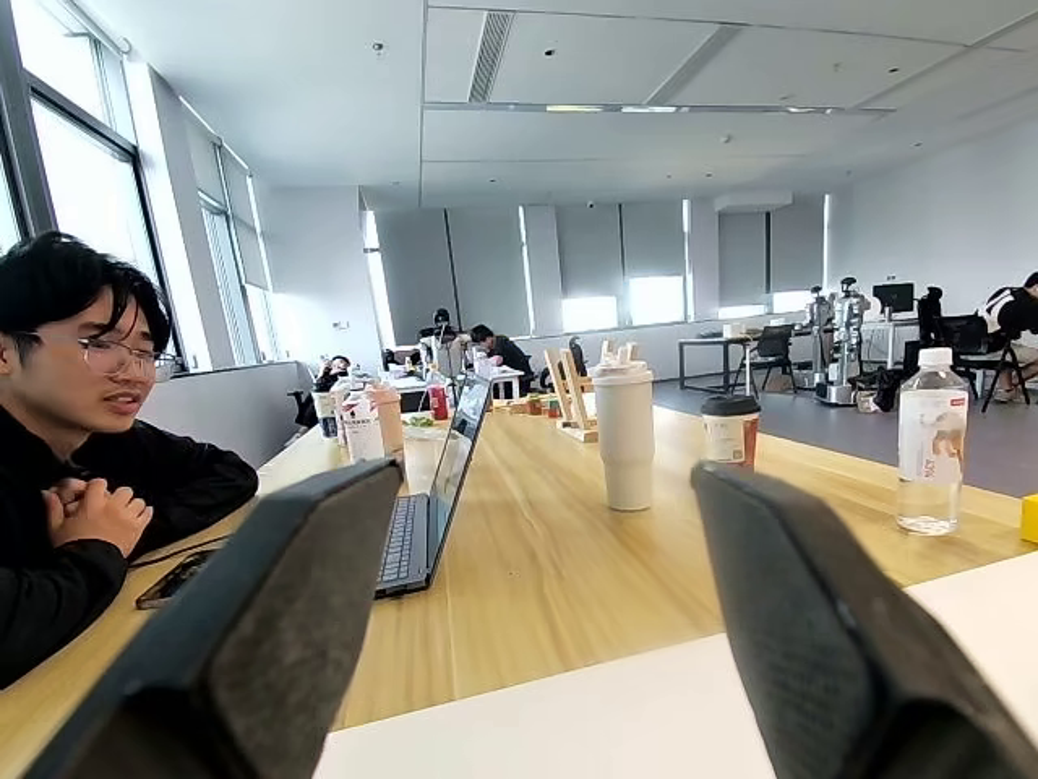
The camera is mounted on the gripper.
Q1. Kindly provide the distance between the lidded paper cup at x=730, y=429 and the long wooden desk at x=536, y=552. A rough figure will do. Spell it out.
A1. twenty-nine centimetres

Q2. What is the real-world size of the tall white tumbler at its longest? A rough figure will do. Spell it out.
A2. twenty-two centimetres

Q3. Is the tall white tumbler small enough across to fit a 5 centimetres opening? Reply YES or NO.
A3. NO

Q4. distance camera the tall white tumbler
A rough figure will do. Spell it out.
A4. sixty-one centimetres

